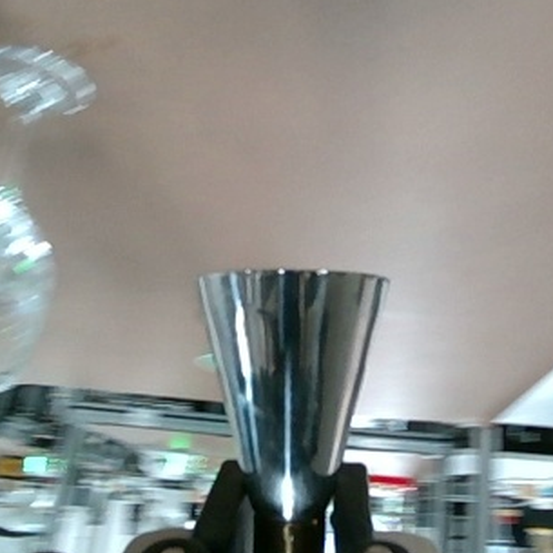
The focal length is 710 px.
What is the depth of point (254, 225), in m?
0.643
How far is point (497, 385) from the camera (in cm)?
117.9
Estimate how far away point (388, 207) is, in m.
0.580
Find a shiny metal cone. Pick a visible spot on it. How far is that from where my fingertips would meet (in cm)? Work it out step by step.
Where the fingertips would meet: pixel (291, 529), depth: about 16.4 cm
Shiny metal cone: pixel (287, 329), depth: about 13.3 cm
Ahead = object depth - fingertip depth = 13.3 - 16.4 = -3.1 cm
Right of the fingertips: about 0.1 cm
Down from the fingertips: about -5.0 cm
Distance = sqrt(ahead^2 + right^2 + down^2) = sqrt((-3.1)^2 + 0.1^2 + (-5.0)^2) = 5.9 cm
